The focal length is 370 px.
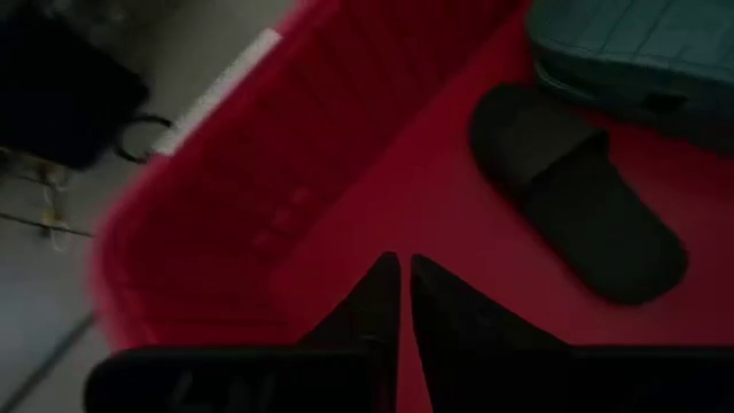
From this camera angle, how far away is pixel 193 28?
2.136 m

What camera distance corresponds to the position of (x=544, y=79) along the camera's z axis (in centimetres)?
37.5

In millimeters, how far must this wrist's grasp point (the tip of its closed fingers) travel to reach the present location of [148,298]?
245

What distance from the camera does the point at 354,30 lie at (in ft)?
1.009

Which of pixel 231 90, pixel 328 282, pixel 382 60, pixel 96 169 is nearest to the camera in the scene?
pixel 231 90

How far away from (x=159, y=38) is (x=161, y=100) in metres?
0.487

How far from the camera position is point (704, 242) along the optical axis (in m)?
0.310

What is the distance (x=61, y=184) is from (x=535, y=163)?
241.3cm

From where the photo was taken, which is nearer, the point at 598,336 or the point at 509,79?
the point at 598,336

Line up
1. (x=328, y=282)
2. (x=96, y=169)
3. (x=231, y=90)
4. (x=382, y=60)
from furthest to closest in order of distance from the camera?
(x=96, y=169), (x=328, y=282), (x=382, y=60), (x=231, y=90)

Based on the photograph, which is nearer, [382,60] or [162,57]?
[382,60]

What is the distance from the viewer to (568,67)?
338 millimetres

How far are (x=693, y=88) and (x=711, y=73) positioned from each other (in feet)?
0.054

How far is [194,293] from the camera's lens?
1.075 ft

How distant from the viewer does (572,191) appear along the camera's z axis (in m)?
0.328

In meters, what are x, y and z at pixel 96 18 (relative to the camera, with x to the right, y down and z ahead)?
(-1.596, -1.120, 2.152)

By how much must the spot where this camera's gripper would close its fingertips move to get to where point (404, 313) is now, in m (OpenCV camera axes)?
(0.025, 0.086, 0.268)

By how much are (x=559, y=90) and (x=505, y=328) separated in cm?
37.5

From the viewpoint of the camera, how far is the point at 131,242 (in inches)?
11.36

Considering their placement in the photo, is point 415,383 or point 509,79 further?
point 509,79

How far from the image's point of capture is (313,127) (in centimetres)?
34.8

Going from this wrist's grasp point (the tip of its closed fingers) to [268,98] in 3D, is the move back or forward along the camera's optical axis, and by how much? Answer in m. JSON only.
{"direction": "forward", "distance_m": 0.185}

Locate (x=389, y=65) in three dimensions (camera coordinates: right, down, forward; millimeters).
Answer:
(19, -140, 360)

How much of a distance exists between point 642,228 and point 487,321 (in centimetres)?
31.1

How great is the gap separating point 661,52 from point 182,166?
15.07 inches

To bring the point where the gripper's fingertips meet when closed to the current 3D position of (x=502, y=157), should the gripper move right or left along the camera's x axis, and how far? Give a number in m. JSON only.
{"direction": "right", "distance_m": 0.114}

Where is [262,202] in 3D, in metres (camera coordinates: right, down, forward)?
(-0.106, -0.008, 0.368)
